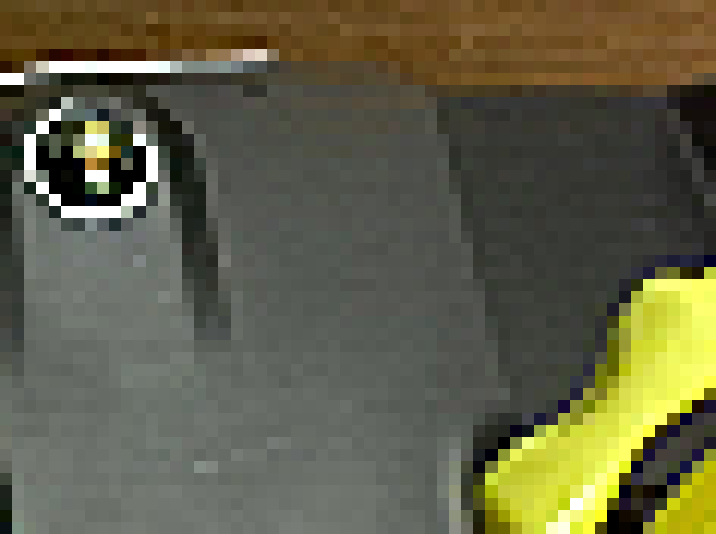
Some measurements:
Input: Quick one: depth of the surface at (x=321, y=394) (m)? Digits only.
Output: 0.475
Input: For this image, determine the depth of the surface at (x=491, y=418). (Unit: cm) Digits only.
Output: 49.1
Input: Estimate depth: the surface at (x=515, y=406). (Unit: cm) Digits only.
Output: 53.1
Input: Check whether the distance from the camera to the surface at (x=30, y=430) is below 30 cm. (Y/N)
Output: N
